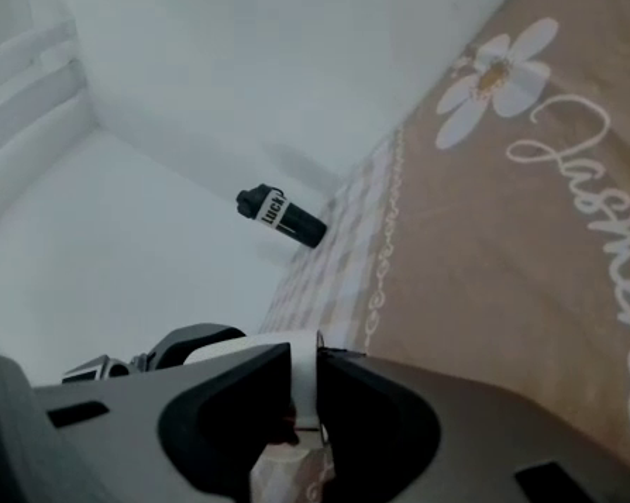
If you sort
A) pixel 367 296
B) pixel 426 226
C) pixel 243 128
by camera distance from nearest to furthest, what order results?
pixel 426 226, pixel 367 296, pixel 243 128

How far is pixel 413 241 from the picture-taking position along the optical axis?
17.1 cm

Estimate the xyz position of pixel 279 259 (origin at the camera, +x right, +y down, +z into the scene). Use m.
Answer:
(-0.131, 0.032, 0.783)

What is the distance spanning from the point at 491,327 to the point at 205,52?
63.7cm

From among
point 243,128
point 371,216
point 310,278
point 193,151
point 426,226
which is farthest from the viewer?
point 193,151

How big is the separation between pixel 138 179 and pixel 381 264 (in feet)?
3.056

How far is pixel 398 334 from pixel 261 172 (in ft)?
1.939

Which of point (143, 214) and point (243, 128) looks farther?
point (143, 214)

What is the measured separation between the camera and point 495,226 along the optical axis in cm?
10.2

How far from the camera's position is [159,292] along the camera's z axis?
57.8 cm

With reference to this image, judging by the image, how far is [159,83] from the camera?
1.350 feet

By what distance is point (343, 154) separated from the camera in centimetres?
47.1

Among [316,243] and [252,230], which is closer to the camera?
[316,243]

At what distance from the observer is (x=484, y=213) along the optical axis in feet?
0.371

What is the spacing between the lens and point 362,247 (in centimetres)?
25.9

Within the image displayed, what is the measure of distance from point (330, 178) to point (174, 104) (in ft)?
1.688

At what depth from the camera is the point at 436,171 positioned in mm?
183

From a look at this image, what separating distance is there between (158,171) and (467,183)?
0.978 metres

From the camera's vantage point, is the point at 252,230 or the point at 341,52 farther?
the point at 252,230

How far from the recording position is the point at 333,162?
499mm

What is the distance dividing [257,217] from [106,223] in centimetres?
61.8

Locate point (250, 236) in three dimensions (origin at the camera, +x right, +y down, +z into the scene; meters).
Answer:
(-0.243, -0.057, 0.770)

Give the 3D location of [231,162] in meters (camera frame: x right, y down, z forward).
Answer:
(-0.259, -0.277, 0.601)
